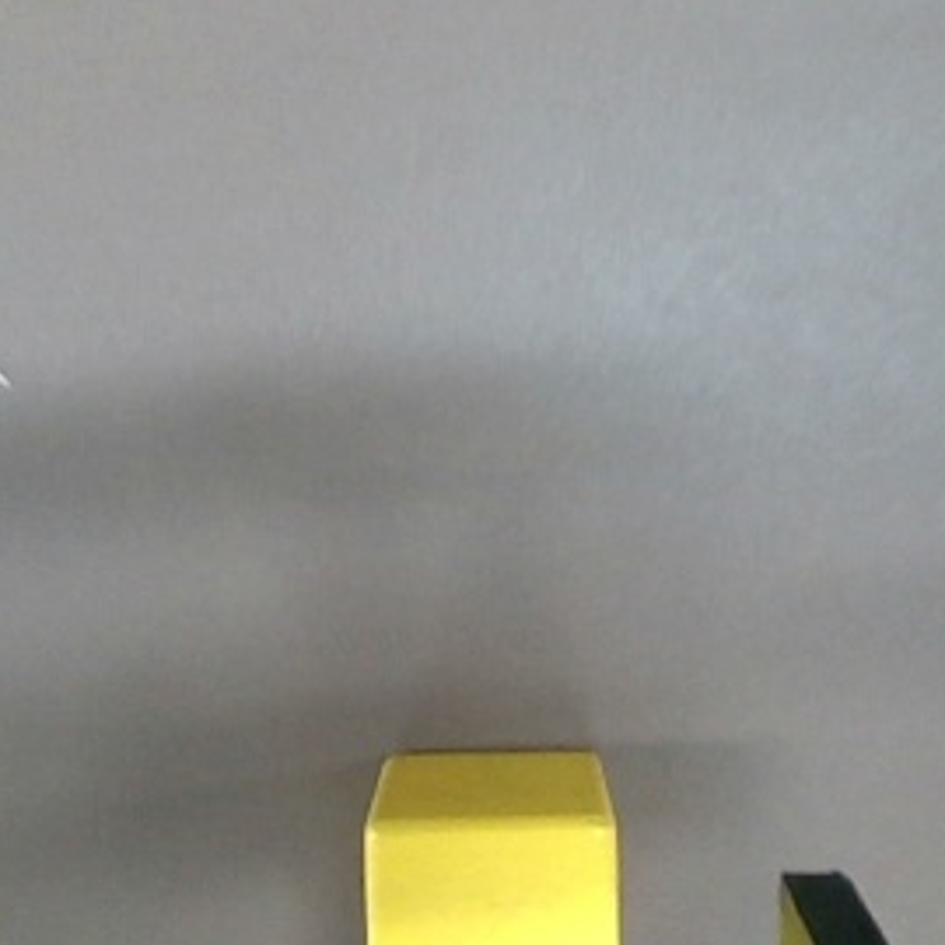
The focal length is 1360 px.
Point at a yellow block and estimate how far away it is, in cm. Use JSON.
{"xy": [488, 848], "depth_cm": 25.8}
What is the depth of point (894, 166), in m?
0.297
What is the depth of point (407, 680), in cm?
30.6
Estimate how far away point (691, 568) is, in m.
0.303
